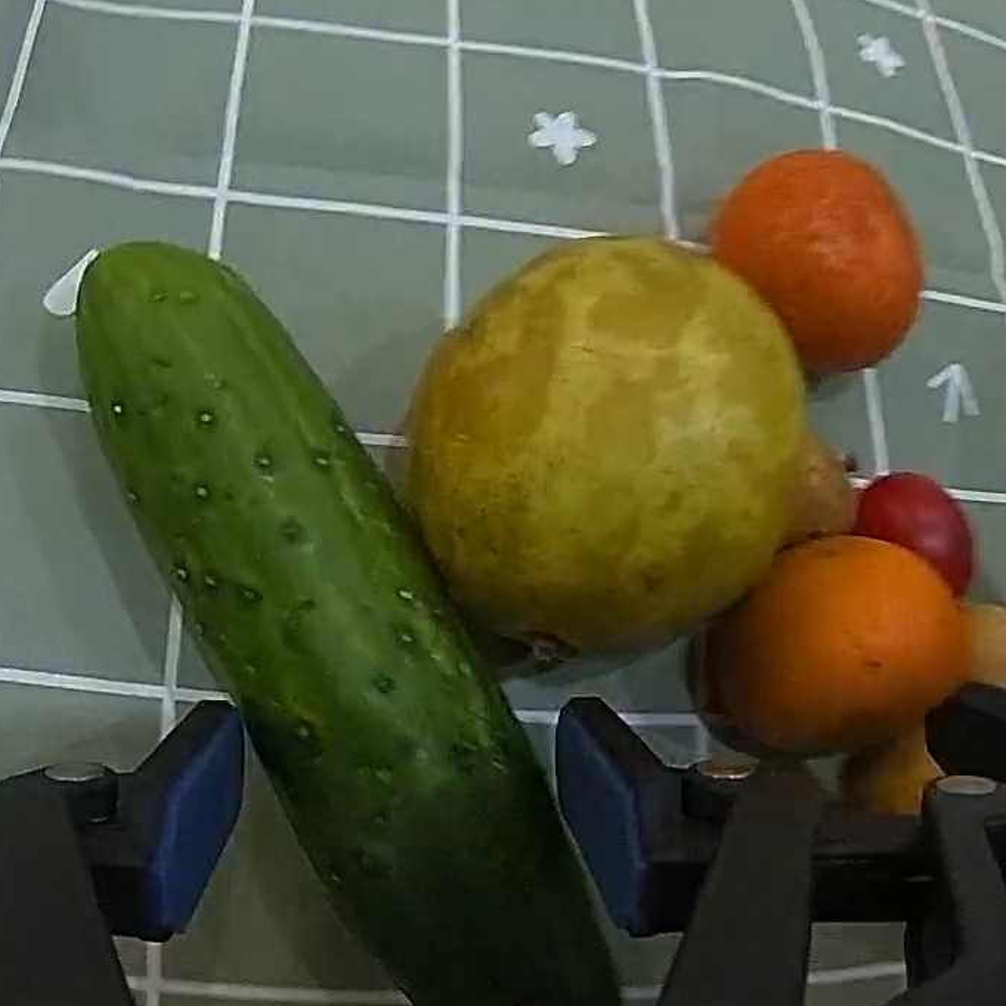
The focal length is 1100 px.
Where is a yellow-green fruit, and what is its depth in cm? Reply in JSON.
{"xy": [610, 426], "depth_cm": 15.0}
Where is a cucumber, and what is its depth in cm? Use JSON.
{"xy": [396, 758], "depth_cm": 15.0}
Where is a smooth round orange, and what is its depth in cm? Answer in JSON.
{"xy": [816, 232], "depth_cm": 19.4}
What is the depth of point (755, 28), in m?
0.263
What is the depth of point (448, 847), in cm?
14.7
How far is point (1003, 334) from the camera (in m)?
0.242
